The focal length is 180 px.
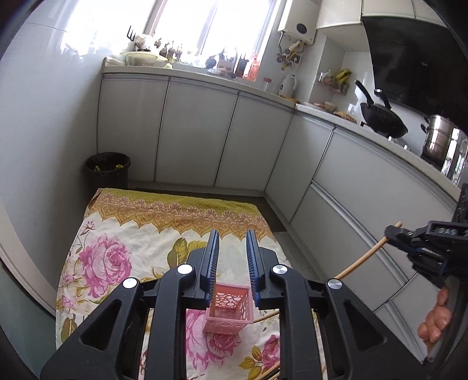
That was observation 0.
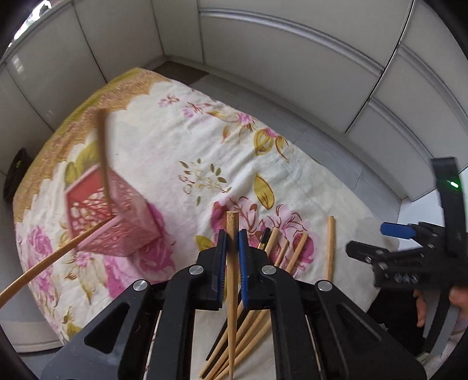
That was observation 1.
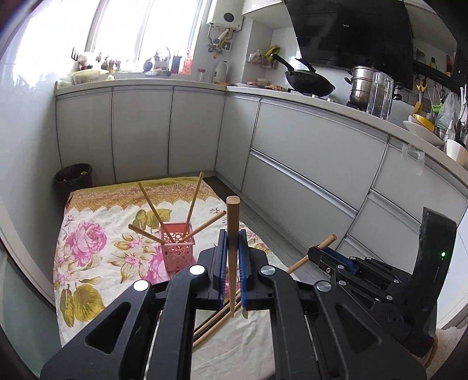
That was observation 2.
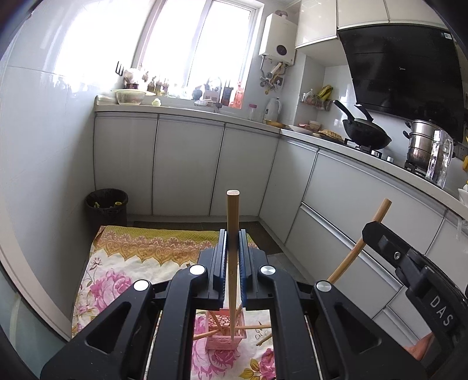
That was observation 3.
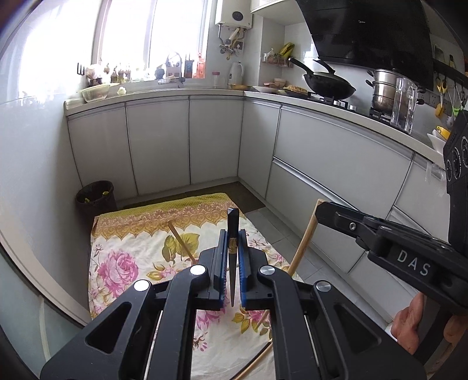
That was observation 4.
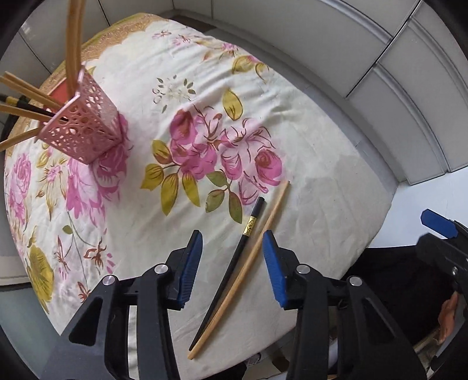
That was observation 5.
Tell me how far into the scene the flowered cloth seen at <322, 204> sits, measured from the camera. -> about 7.2in
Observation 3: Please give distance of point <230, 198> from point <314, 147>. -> about 37.0in
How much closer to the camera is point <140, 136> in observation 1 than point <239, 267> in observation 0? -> 6.4in
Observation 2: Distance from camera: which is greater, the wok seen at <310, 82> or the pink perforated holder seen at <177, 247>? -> the wok
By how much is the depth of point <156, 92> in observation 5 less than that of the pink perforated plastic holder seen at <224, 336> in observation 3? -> 1.6in
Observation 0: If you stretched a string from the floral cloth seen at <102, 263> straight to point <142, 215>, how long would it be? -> about 7.9in
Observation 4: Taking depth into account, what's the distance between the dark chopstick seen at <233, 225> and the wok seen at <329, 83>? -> about 40.4in
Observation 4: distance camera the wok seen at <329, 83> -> about 29.7in
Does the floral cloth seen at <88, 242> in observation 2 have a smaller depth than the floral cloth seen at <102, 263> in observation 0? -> nope
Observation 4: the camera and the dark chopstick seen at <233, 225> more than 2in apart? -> yep
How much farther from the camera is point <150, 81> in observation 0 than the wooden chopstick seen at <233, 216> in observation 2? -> 25.2in
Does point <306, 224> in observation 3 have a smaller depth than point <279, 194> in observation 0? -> yep
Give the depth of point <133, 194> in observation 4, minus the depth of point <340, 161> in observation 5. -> 36.8in
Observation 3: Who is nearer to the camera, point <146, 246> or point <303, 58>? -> point <146, 246>
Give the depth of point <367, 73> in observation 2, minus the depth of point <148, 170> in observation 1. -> 11.3in
